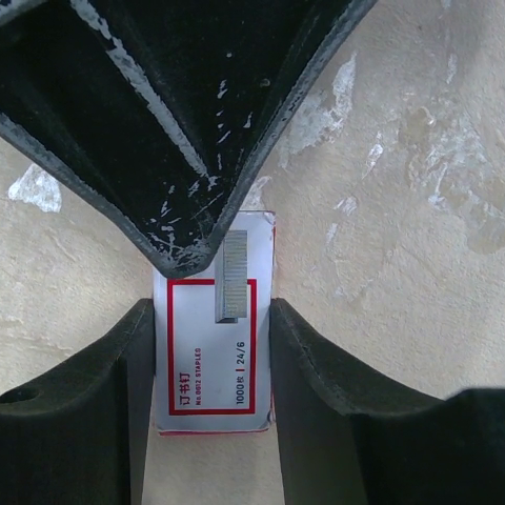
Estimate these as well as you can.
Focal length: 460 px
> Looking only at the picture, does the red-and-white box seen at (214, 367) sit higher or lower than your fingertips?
lower
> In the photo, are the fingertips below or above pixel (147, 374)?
above
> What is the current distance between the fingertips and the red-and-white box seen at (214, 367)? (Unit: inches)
0.8
